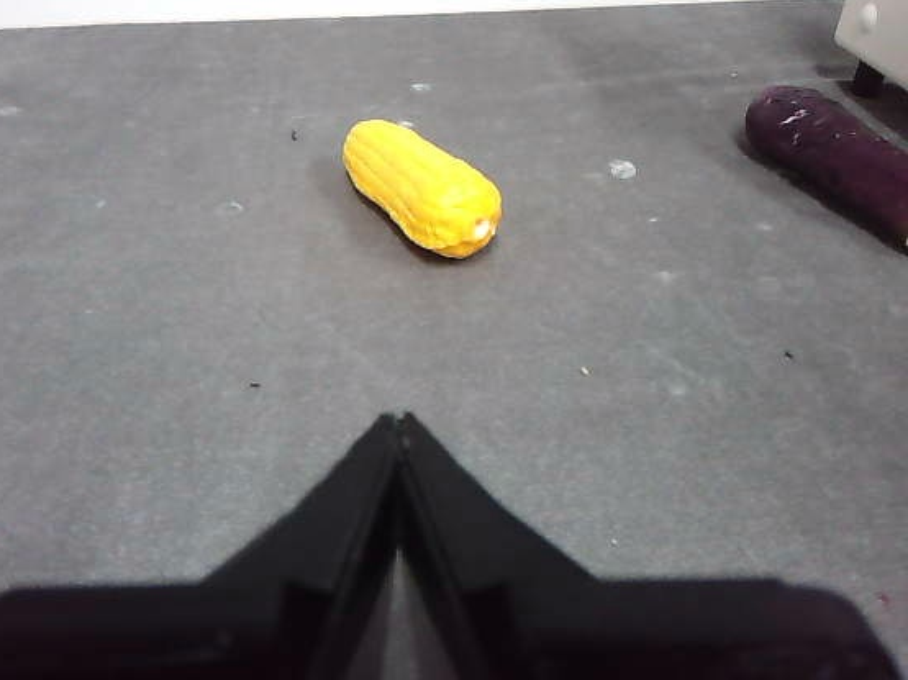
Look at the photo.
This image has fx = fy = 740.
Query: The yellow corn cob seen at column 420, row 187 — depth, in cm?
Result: Approximately 36.1 cm.
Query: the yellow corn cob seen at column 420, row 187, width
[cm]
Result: 4.6 cm wide.
